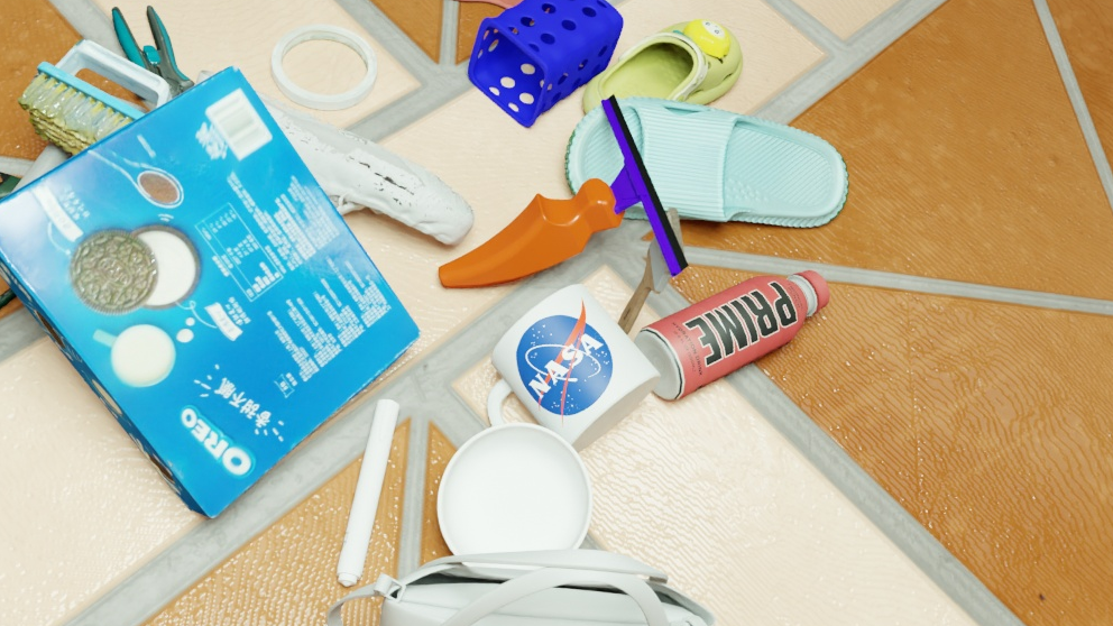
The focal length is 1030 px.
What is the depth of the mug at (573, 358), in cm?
76.4
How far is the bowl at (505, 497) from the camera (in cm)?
70.7
